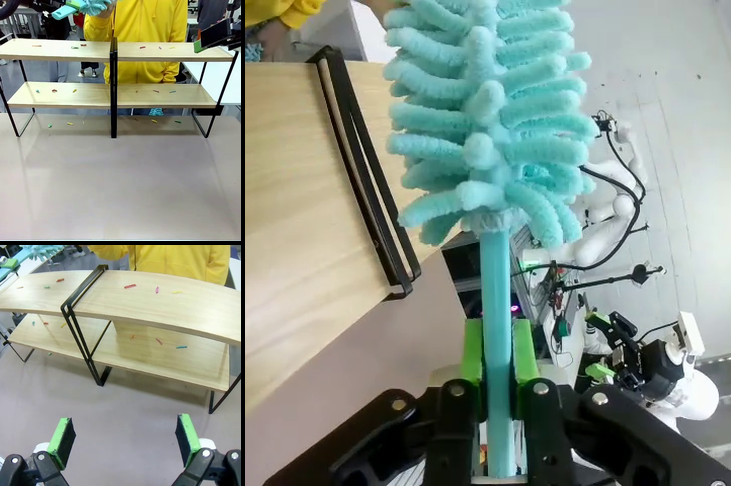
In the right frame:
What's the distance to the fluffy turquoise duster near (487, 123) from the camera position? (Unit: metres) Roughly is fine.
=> Roughly 0.10 metres
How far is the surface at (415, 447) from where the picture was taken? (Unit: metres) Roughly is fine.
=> Roughly 0.09 metres
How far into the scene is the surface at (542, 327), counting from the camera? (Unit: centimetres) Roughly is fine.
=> Roughly 203 centimetres
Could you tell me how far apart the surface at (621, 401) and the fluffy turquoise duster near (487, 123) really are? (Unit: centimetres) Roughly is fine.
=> Roughly 9 centimetres
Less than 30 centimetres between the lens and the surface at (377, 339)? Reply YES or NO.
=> NO
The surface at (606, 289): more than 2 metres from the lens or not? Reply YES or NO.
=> YES
